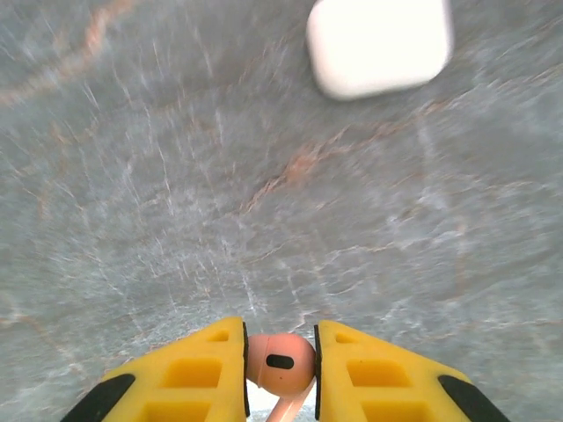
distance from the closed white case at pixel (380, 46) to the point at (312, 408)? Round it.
Approx. 17 cm
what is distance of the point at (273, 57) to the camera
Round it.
Approx. 16 cm
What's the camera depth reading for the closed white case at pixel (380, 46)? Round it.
Approx. 14 cm
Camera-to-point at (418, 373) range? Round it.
Approx. 6 cm
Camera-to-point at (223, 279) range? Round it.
Approx. 17 cm
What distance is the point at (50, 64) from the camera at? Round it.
Approx. 16 cm
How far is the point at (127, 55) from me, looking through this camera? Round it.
Approx. 16 cm
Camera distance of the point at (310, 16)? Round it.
Approx. 15 cm
